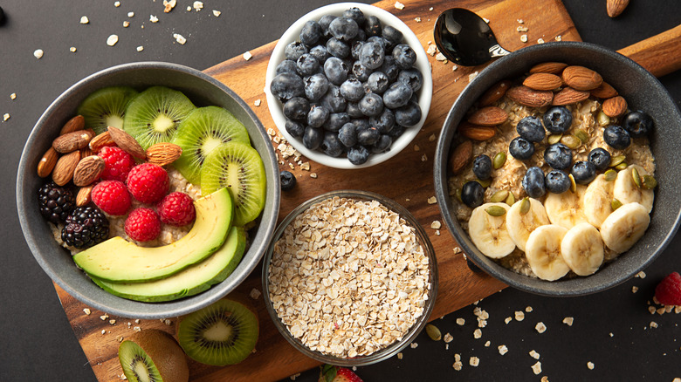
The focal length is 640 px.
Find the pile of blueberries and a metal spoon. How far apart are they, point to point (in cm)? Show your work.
Pile of blueberries: at (348, 86), depth ~ 39.4 cm
Metal spoon: at (465, 37), depth ~ 43.8 cm
Gap across the image ~ 9.0 cm
Depth gap = 43.8 - 39.4 = 4.4 cm
Straight-line distance = sqrt(gap across the image**2 + depth gap**2) = sqrt(9.0**2 + 4.4**2) = 10.0 cm
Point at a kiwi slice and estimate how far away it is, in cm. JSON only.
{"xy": [237, 178], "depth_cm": 39.8}
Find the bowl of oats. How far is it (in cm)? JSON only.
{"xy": [561, 169], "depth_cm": 40.5}
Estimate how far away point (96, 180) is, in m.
0.395
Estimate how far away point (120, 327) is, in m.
0.452
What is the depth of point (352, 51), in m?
0.410
